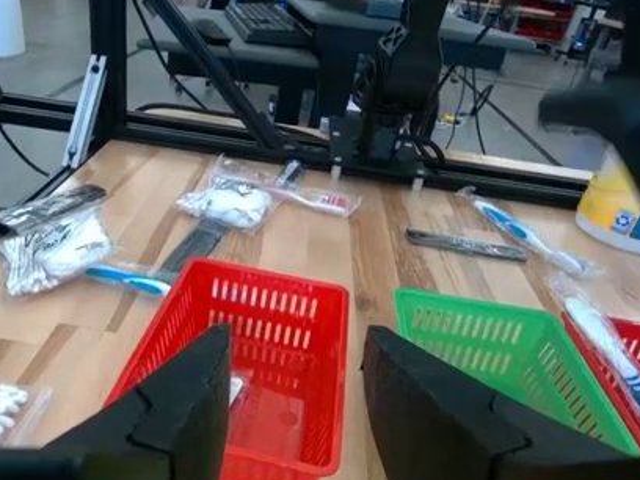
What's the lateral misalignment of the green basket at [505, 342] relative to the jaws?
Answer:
right 16.9 centimeters
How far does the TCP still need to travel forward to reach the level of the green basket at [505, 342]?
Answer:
21.9 centimeters
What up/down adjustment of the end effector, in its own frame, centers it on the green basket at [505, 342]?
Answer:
down 12.5 centimeters
